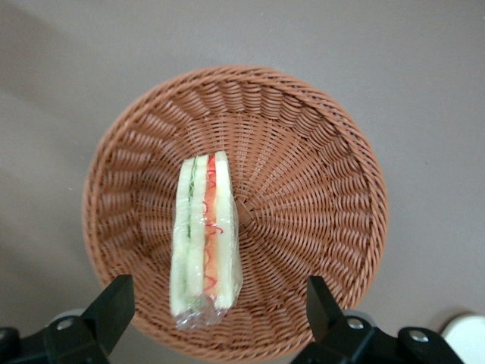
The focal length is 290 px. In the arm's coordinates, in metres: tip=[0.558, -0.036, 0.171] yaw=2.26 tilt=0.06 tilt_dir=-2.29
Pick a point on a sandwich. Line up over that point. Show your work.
Sandwich: pixel (204, 235)
Where the gripper would land: (230, 239)
Error right in the image ≈ -0.021 m
Error up in the image ≈ 0.004 m
Image right, in the arm's axes = (cos(yaw), sin(yaw)) = (cos(2.26), sin(2.26)) = (-0.636, 0.772)
Image up, in the arm's axes = (-sin(yaw), cos(yaw)) = (-0.772, -0.636)
Move = error right · image right + error up · image up = -0.021 · (-0.636, 0.772) + 0.004 · (-0.772, -0.636) = (0.010, -0.019) m
New position = tip + move = (0.558, -0.036) + (0.010, -0.019) = (0.568, -0.055) m
Distance to move = √(0.010² + (-0.019)²) = 0.021 m
Already lined up (within 0.02 m)? 0.021 ≥ 0.02, so no
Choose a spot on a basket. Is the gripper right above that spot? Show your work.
Basket: pixel (356, 183)
Where the gripper would land: (230, 239)
Error right in the image ≈ 0.122 m
Error up in the image ≈ 0.041 m
Image right, in the arm's axes = (cos(yaw), sin(yaw)) = (cos(2.26), sin(2.26)) = (-0.636, 0.772)
Image up, in the arm's axes = (-sin(yaw), cos(yaw)) = (-0.772, -0.636)
Move = error right · image right + error up · image up = 0.122 · (-0.636, 0.772) + 0.041 · (-0.772, -0.636) = (-0.109, 0.068) m
New position = tip + move = (0.558, -0.036) + (-0.109, 0.068) = (0.449, 0.032) m
Distance to move = √((-0.109)² + 0.068²) = 0.128 m
Lined up (within 0.02 m)? 0.128 ≥ 0.02, so no
